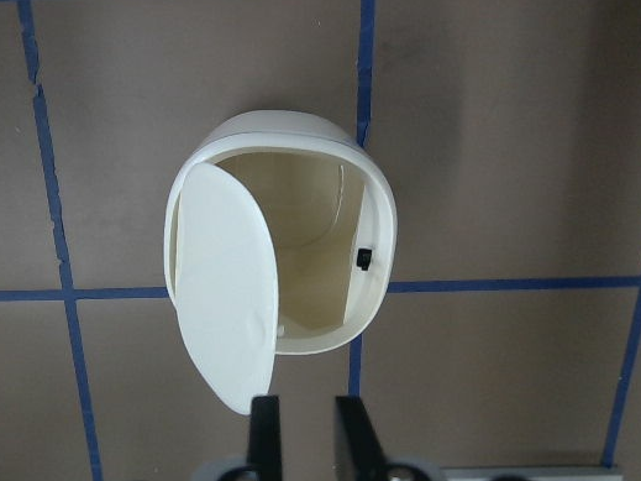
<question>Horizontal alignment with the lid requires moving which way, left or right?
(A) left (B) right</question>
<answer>(A) left</answer>
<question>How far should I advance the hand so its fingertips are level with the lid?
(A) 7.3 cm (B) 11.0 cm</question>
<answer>(B) 11.0 cm</answer>
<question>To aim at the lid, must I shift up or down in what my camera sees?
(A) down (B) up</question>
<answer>(B) up</answer>
